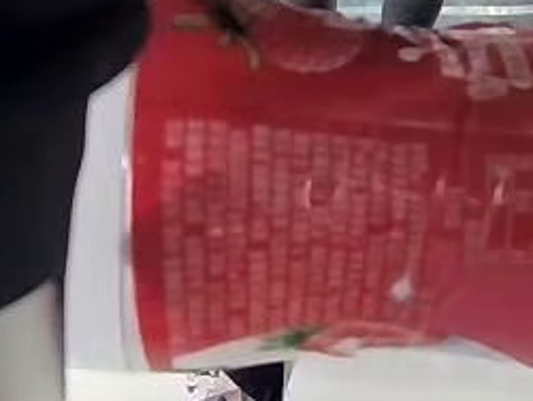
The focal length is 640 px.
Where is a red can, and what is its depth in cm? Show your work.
Location: (350, 184)
Edge pixels: (432, 344), (440, 33)
Size in the image = sqrt((440 - 432)**2 + (344 - 33)**2) = 311 px
True size ~ 4.7 cm
Depth = focal length * true size / size in the image = 640 * 4.7 / 311 = 9.7 cm
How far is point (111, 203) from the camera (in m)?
0.09
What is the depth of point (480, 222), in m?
0.09
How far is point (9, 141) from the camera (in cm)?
5.6
